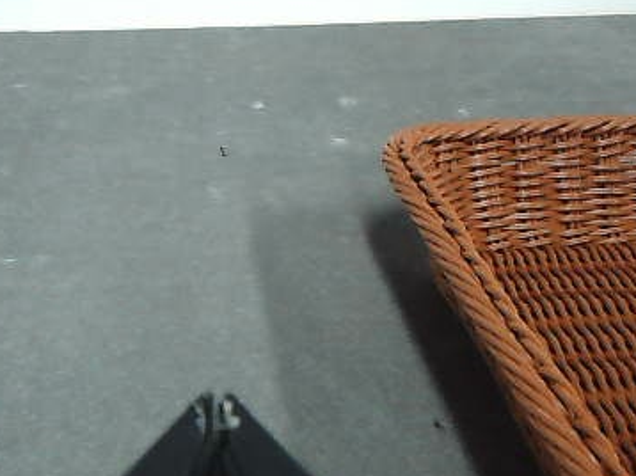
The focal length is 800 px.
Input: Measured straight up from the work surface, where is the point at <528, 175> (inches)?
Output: 1.6 inches
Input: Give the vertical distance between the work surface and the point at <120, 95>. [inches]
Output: 0.0 inches
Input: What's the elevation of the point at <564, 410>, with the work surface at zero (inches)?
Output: 2.4 inches
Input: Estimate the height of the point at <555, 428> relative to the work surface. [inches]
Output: 2.4 inches
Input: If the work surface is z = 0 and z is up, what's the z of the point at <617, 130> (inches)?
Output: 2.3 inches
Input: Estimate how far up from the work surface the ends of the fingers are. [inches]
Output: 4.8 inches
